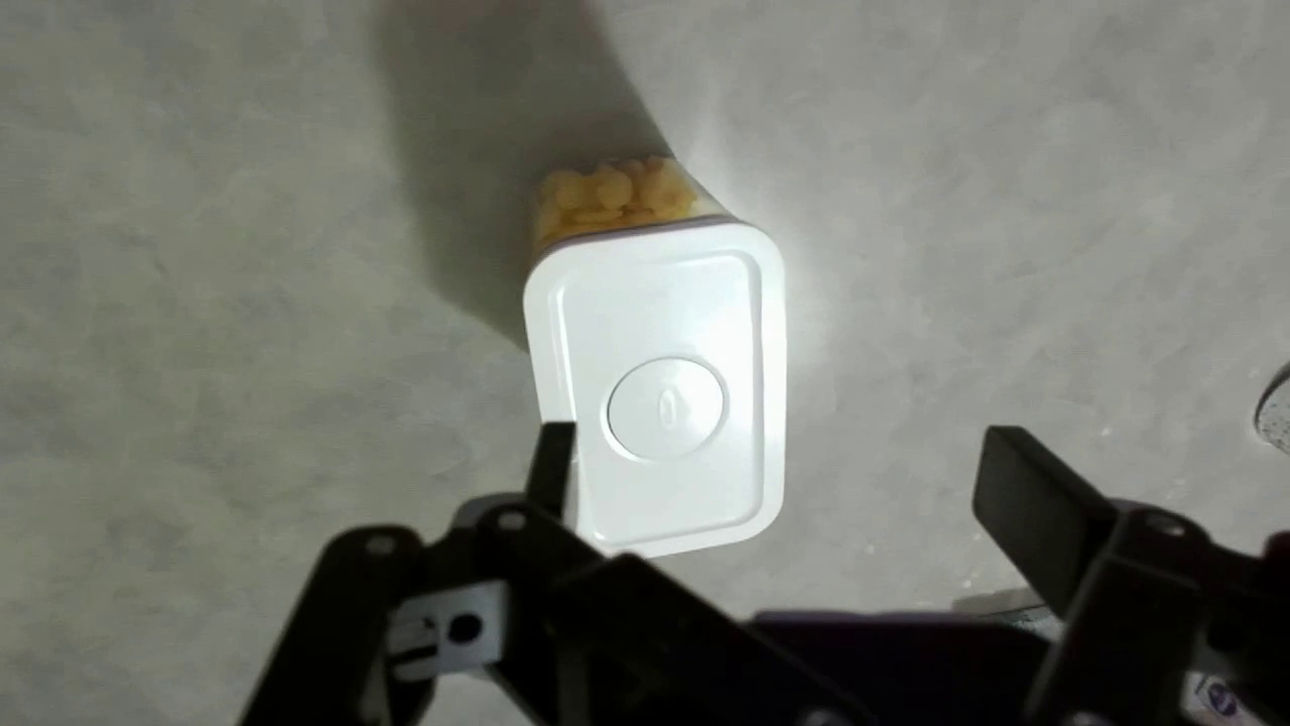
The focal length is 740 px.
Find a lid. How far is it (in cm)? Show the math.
Position in the image: (656, 298)
Opposite edges: (540, 405), (786, 374)
Span in pixels = √((786 - 540)² + (405 - 374)²) = 248 px
Real span ≈ 10.8 cm
Distance from the camera = focal length · real span / span in pixels = 740 · 10.8 / 248 = 32.2 cm
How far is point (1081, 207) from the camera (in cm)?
49.0
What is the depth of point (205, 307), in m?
0.431
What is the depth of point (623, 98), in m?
0.412
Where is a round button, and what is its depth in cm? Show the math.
Position in the image: (669, 396)
Opposite edges: (626, 447), (706, 367)
Span in pixels = √((706 - 626)² + (447 - 367)²) = 113 px
Real span ≈ 5.0 cm
Distance from the camera = focal length · real span / span in pixels = 740 · 5.0 / 113 = 32.7 cm
